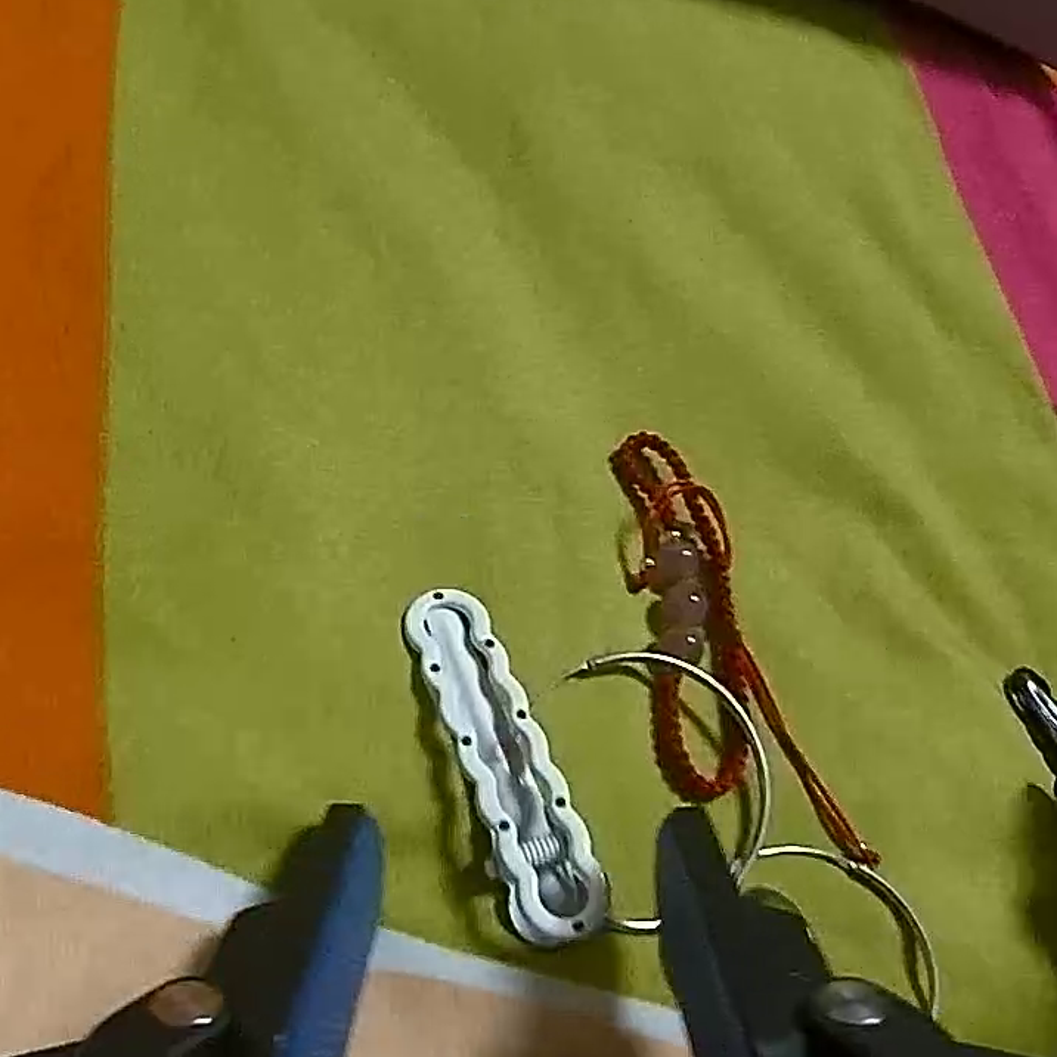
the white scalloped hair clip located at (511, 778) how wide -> 0.6 in
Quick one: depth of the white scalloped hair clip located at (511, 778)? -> 5.1 in
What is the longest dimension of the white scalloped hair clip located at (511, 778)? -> 2.2 in
